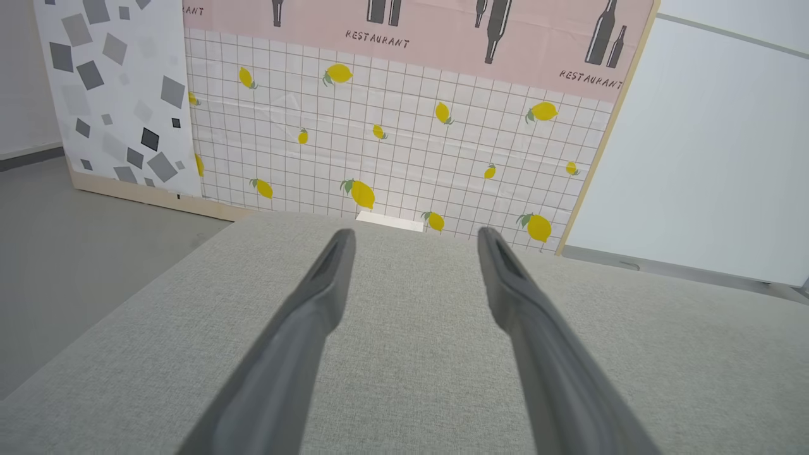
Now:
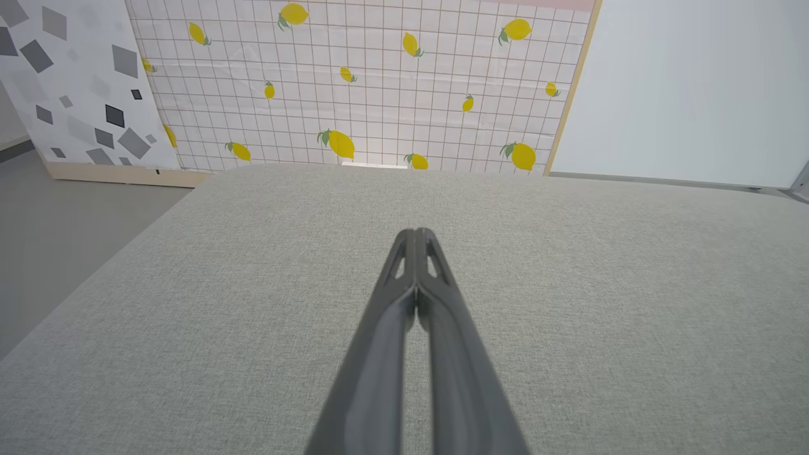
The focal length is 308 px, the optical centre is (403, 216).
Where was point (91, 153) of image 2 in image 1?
[119, 169]
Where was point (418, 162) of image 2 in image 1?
[435, 221]
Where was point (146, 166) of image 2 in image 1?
[169, 190]
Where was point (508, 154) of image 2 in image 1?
[524, 224]
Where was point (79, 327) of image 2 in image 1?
[96, 374]
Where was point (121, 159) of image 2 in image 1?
[146, 180]
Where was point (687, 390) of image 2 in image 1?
out of view
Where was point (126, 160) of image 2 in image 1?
[151, 181]
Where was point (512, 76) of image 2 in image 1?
[535, 152]
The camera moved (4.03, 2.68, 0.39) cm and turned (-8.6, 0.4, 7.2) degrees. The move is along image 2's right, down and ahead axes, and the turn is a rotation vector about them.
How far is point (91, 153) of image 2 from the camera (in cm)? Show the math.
Match in image 1: (119, 169)
Lens distortion: too large to triangulate
Estimated depth ~ 101.1 cm
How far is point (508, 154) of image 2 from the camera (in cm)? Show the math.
Match in image 1: (524, 224)
Lens distortion: small
With the camera's turn undone = (524, 224) rotated by (8.6, -0.4, -7.2) degrees = (520, 162)
Disparity in x = 520 - 508 = 12 px
Pixels from centre = 520 - 403 = 117 px
Depth = (focal length * move right - pixels from centre * move ahead) / disparity = (308 * 4.03 - 117 * 0.39) / 12 = (1241.24 - 45.63) / 12 = 1195.61 / 12 = 99.6 cm
